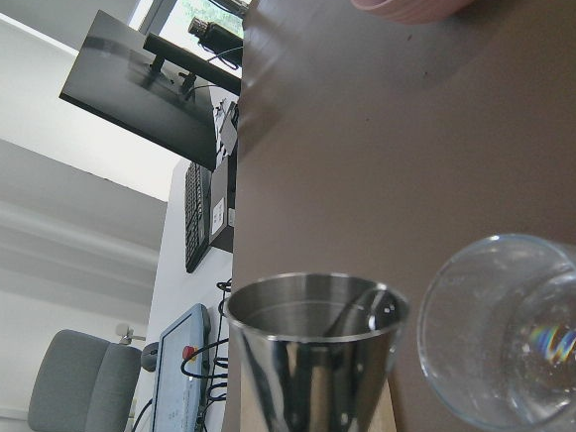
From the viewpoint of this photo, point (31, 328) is 237.8 centimetres away.
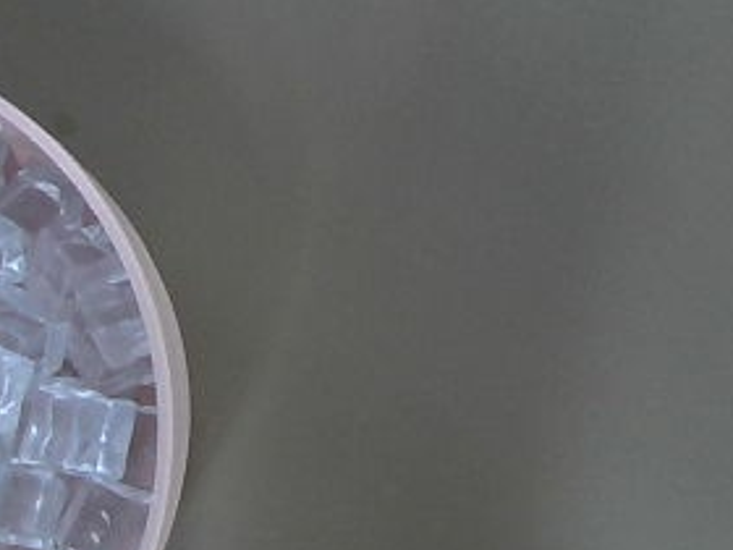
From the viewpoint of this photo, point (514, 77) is 38.1 centimetres away.
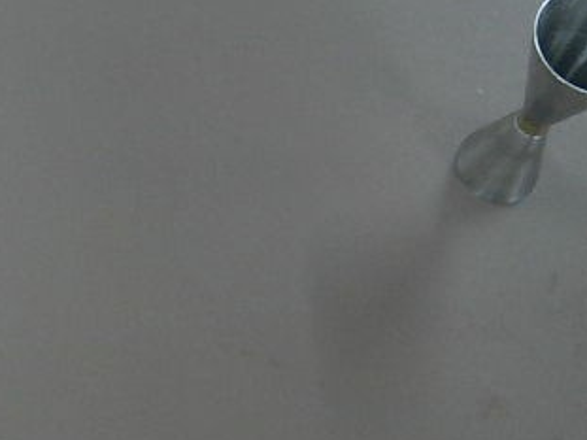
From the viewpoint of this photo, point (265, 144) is 43.3 centimetres away.
